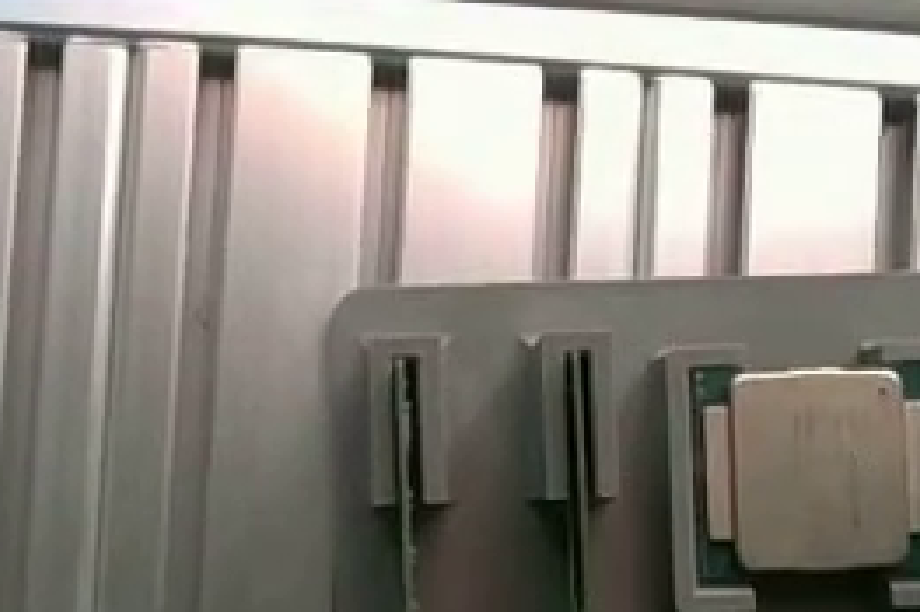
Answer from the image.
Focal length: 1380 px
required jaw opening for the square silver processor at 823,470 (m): 0.04
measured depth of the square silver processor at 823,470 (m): 0.30
